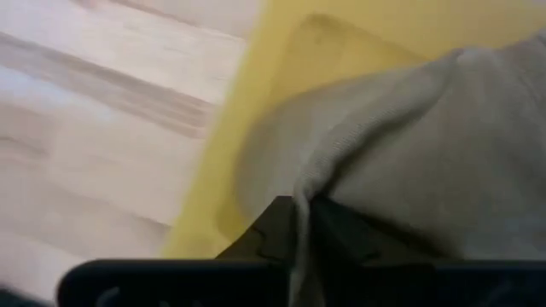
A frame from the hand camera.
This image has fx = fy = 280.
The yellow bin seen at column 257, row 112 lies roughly 91 mm from the fingertips.
